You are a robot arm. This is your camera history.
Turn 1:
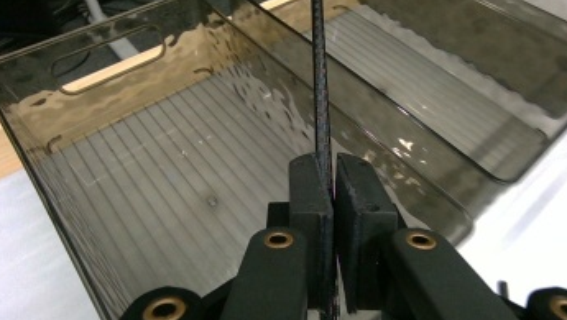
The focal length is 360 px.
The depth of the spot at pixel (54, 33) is 119 cm.
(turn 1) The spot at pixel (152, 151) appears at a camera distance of 28 cm.
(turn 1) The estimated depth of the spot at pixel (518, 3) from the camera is 28 cm.
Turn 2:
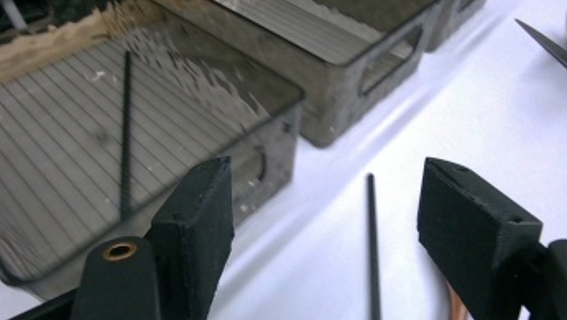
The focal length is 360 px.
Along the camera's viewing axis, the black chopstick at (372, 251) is 22 cm out.
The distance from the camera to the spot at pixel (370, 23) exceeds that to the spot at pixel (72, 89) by 5 cm.
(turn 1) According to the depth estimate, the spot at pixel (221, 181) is 27 cm from the camera.
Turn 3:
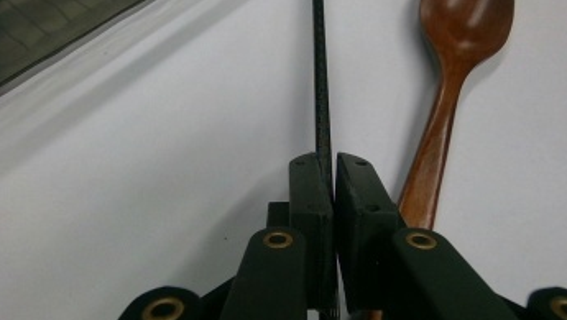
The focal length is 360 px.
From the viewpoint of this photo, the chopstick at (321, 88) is 14 cm away.
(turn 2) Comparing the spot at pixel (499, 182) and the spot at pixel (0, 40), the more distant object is the spot at pixel (0, 40).
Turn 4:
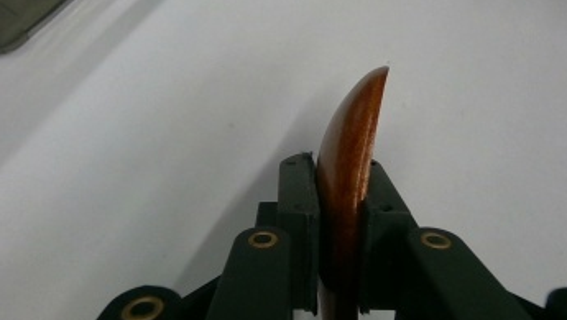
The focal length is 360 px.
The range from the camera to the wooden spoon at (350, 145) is 8 cm.
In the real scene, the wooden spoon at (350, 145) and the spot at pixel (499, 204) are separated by 8 cm, point to point.
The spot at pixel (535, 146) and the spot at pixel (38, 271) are 18 cm apart.
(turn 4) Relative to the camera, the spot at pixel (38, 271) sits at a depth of 11 cm.
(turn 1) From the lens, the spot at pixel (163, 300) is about 6 cm away.
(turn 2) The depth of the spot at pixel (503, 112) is 31 cm.
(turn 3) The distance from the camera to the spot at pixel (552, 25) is 17 cm.
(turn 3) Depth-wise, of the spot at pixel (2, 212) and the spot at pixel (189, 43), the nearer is the spot at pixel (2, 212).
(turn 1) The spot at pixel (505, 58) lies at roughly 29 cm from the camera.
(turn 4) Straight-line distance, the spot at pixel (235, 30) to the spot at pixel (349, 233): 11 cm.
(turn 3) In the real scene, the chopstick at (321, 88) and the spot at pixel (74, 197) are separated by 10 cm, point to point.
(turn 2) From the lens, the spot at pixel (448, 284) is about 21 cm away.
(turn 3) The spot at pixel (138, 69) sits 15 cm from the camera.
